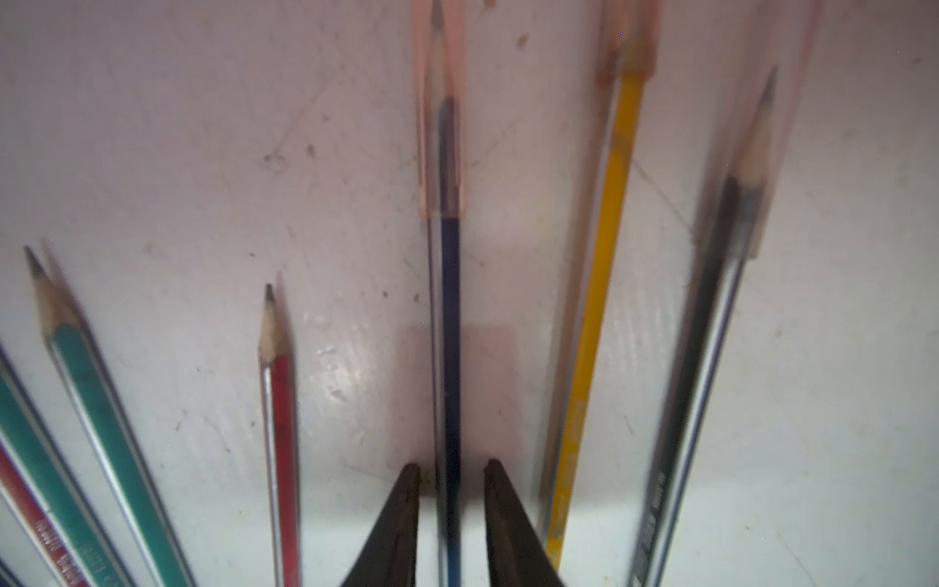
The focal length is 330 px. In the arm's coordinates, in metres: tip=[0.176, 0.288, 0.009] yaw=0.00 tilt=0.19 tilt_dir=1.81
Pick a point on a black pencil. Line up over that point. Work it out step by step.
Black pencil: pixel (711, 330)
Spot straight below the gripper: (456, 481)
Offset right in the picture ≈ 0.064 m
Offset up in the picture ≈ 0.044 m
Picture right, in the arm's axes = (cos(yaw), sin(yaw)) = (cos(0.00), sin(0.00)) = (1.000, 0.000)
Picture up, in the arm's axes = (-sin(yaw), cos(yaw)) = (0.000, 1.000)
Move = offset right × picture right + offset up × picture up = 0.064 × (1.000, 0.000) + 0.044 × (0.000, 1.000) = (0.064, 0.044) m
Target = tip + move = (0.176, 0.288) + (0.064, 0.044) = (0.240, 0.332) m
Length of the move = √(0.064² + 0.044²) = 0.078 m
Lined up already (within 0.02 m)? 0.078 ≥ 0.02, so no
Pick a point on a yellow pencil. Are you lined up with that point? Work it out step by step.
Yellow pencil: pixel (605, 253)
Spot straight below the gripper: (456, 481)
Offset right in the picture ≈ 0.034 m
Offset up in the picture ≈ 0.063 m
Picture right, in the arm's axes = (cos(yaw), sin(yaw)) = (cos(0.00), sin(0.00)) = (1.000, 0.000)
Picture up, in the arm's axes = (-sin(yaw), cos(yaw)) = (0.000, 1.000)
Move = offset right × picture right + offset up × picture up = 0.034 × (1.000, 0.000) + 0.063 × (0.000, 1.000) = (0.034, 0.063) m
Target = tip + move = (0.176, 0.288) + (0.034, 0.063) = (0.210, 0.351) m
Length of the move = √(0.034² + 0.063²) = 0.072 m
Lined up (within 0.02 m)? 0.072 ≥ 0.02, so no
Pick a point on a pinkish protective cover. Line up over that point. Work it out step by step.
Pinkish protective cover: pixel (429, 152)
Spot straight below the gripper: (456, 481)
Offset right in the picture ≈ -0.006 m
Offset up in the picture ≈ 0.083 m
Picture right, in the arm's axes = (cos(yaw), sin(yaw)) = (cos(0.00), sin(0.00)) = (1.000, 0.000)
Picture up, in the arm's axes = (-sin(yaw), cos(yaw)) = (0.000, 1.000)
Move = offset right × picture right + offset up × picture up = -0.006 × (1.000, 0.000) + 0.083 × (0.000, 1.000) = (-0.006, 0.083) m
Target = tip + move = (0.176, 0.288) + (-0.006, 0.083) = (0.170, 0.371) m
Length of the move = √((-0.006)² + 0.083²) = 0.083 m
Lined up already (within 0.02 m)? 0.083 ≥ 0.02, so no
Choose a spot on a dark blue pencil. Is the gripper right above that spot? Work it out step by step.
Dark blue pencil: pixel (451, 330)
Spot straight below the gripper: (456, 481)
Offset right in the picture ≈ -0.001 m
Offset up in the picture ≈ 0.045 m
Picture right, in the arm's axes = (cos(yaw), sin(yaw)) = (cos(0.00), sin(0.00)) = (1.000, 0.000)
Picture up, in the arm's axes = (-sin(yaw), cos(yaw)) = (0.000, 1.000)
Move = offset right × picture right + offset up × picture up = -0.001 × (1.000, 0.000) + 0.045 × (0.000, 1.000) = (-0.001, 0.045) m
Target = tip + move = (0.176, 0.288) + (-0.001, 0.045) = (0.175, 0.333) m
Length of the move = √((-0.001)² + 0.045²) = 0.045 m
Lined up (within 0.02 m)? 0.045 ≥ 0.02, so no
